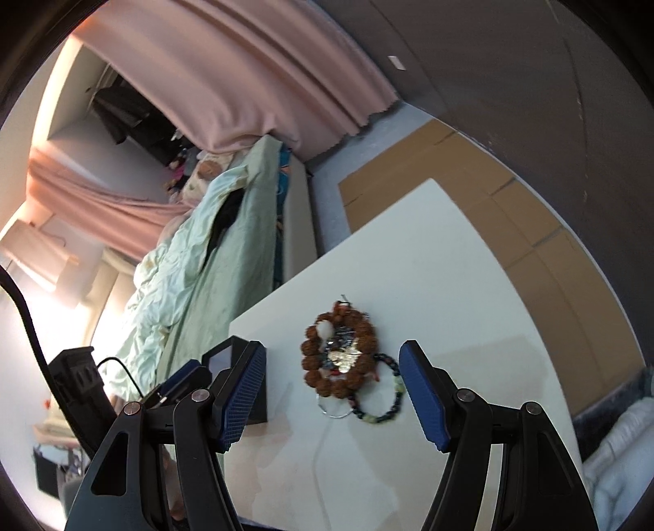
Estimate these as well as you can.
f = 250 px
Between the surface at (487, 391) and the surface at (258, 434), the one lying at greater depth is the surface at (258, 434).
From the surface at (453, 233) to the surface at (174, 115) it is one thousand six hundred eighty-two millimetres.
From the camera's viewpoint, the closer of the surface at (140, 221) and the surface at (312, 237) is the surface at (312, 237).
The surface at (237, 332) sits four hundred forty-one millimetres from the camera.
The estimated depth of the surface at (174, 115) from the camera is one thousand seventy-three millimetres.
